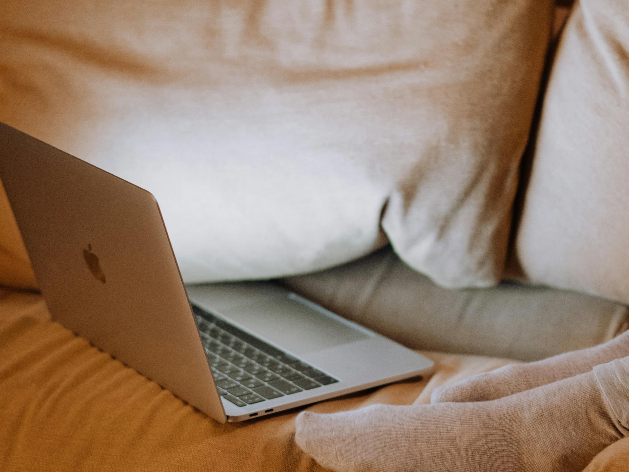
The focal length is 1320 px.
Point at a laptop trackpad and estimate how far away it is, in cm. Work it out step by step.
Position in the image: (294, 326)
Opposite edges: (224, 312), (367, 338)
Apparent span = √((367 - 224)² + (338 - 312)²) = 145 px
True span ≈ 12.3 cm
Distance = focal length · true span / apparent span = 1320 · 12.3 / 145 = 112.0 cm
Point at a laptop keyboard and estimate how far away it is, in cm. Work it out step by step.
Position in the image: (252, 364)
Opposite edges: (198, 333), (337, 381)
Apparent span = √((337 - 198)² + (381 - 333)²) = 147 px
True span ≈ 11.5 cm
Distance = focal length · true span / apparent span = 1320 · 11.5 / 147 = 103.3 cm
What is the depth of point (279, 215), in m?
1.11
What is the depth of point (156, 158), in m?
1.11
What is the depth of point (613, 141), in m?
1.05
